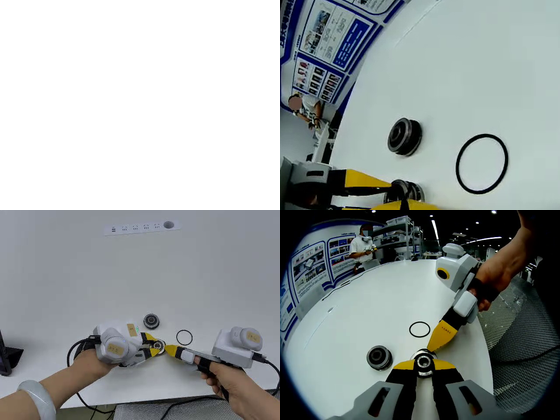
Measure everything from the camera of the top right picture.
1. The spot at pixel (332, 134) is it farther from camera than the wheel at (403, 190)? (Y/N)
Y
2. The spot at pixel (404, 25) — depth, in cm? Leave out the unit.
57.0
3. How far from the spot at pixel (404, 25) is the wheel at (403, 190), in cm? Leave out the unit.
59.4
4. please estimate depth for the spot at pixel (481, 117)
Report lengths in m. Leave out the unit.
0.123
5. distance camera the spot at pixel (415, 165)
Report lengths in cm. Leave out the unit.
15.7
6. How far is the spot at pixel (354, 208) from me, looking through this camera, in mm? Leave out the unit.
107
